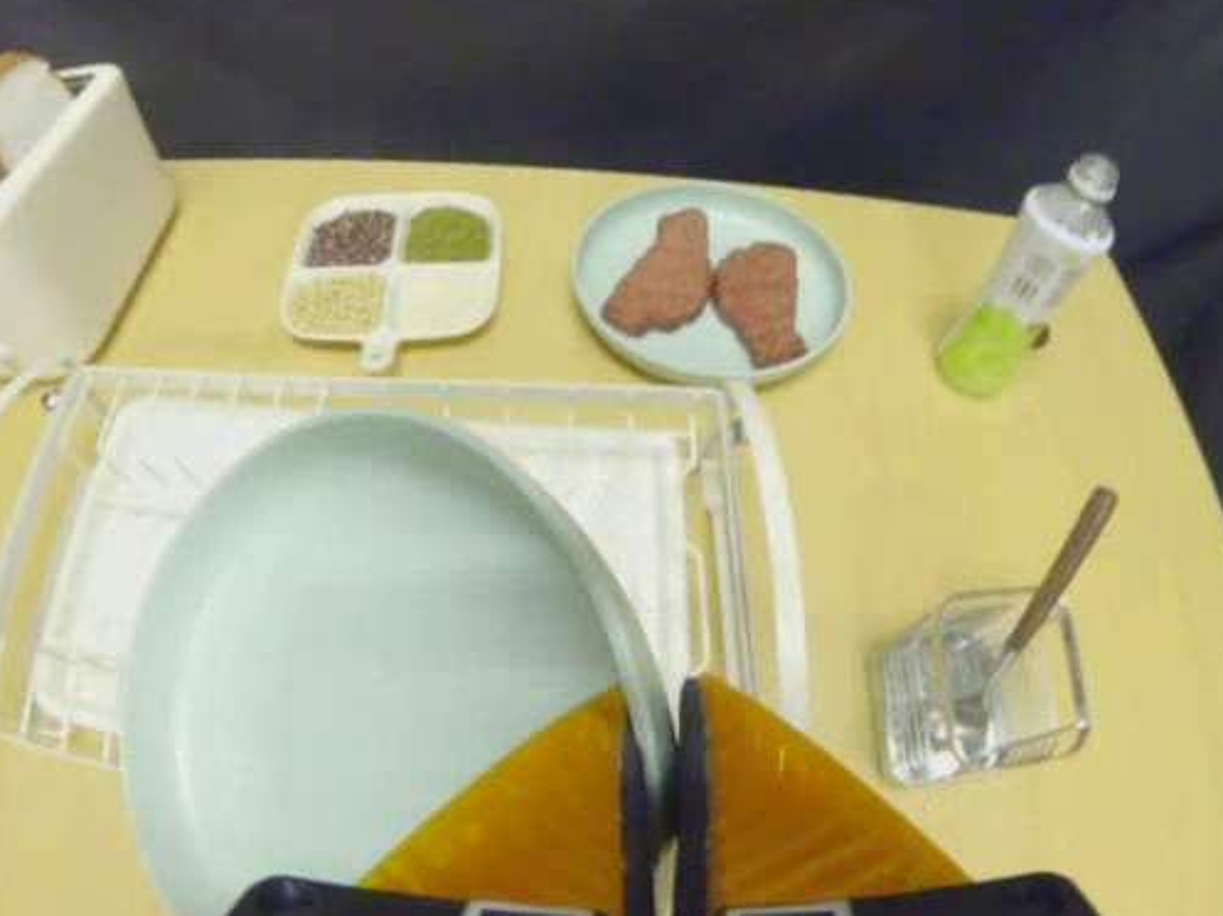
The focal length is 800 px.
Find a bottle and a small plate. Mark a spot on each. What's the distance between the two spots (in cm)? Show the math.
Bottle: at (1056, 242), depth ≈ 42.1 cm
Small plate: at (697, 353), depth ≈ 53.2 cm
Gap across the image ≈ 22.1 cm
Depth gap = 53.2 - 42.1 = 11.1 cm
Straight-line distance = sqrt(gap across the image^2 + depth gap^2) = sqrt(22.1^2 + 11.1^2) = 24.7 cm
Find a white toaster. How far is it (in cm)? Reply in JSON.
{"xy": [18, 249], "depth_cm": 34.2}
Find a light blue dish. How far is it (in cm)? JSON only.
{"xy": [390, 611], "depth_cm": 19.6}
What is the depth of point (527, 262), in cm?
59.0
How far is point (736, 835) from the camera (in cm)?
9.0
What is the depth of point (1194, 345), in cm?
93.2
